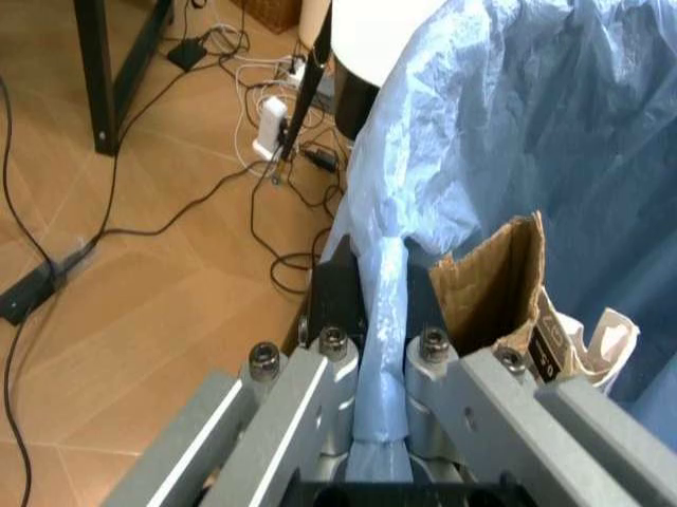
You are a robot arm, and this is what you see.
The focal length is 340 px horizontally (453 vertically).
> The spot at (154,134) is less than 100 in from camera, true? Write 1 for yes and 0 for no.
1
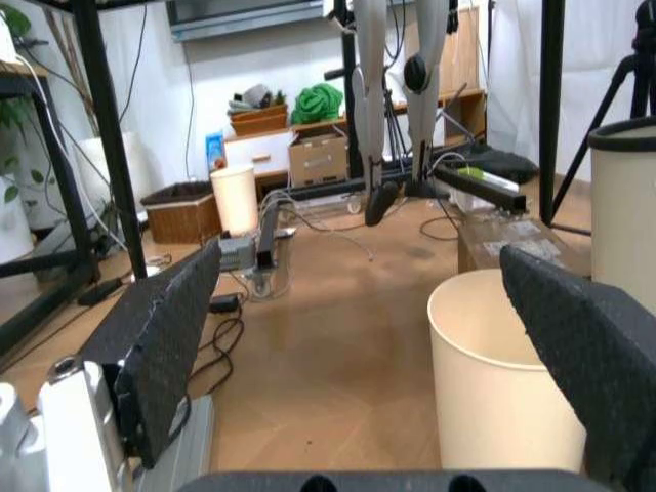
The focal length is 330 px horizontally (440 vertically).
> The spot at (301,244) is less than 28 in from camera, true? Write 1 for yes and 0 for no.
0
